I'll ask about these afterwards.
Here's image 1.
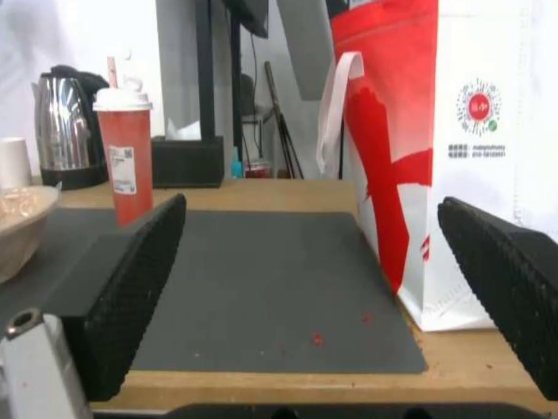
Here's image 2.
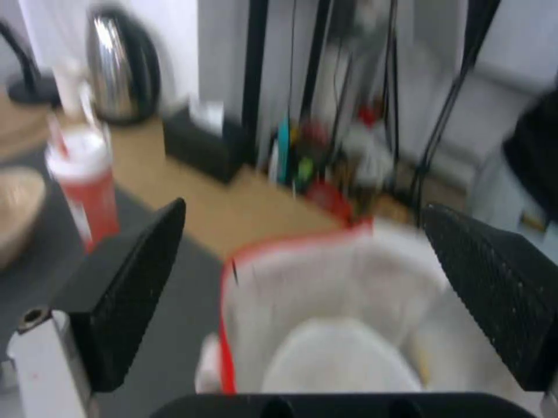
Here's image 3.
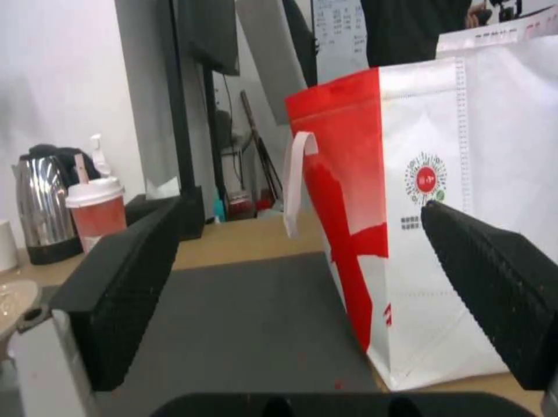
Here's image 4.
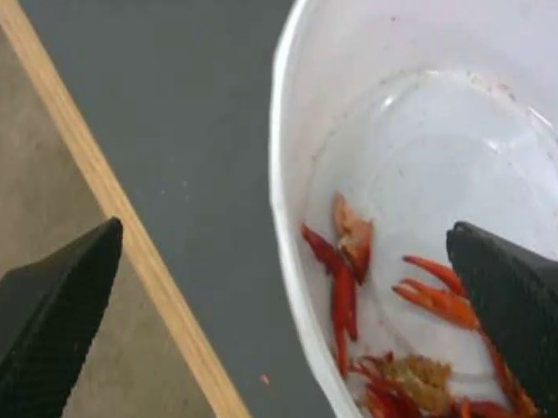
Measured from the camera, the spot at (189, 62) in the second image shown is 788 mm away.
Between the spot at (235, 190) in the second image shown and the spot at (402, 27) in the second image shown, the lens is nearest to the spot at (235, 190) in the second image shown.
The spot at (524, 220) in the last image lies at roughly 244 mm from the camera.
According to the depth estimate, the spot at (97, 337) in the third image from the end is 67 mm from the camera.
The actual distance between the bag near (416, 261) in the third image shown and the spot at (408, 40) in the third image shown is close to 920 mm.
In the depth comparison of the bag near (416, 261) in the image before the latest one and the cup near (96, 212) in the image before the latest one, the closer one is the bag.
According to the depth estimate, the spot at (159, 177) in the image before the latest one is 977 mm from the camera.
